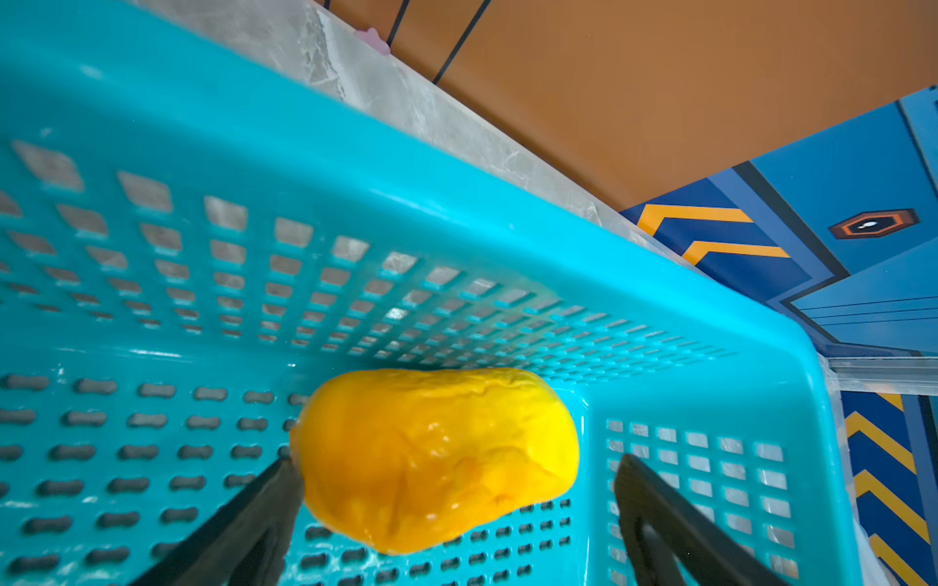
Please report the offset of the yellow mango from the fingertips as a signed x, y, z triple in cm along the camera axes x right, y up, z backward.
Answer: -1.1, 0.4, -0.3
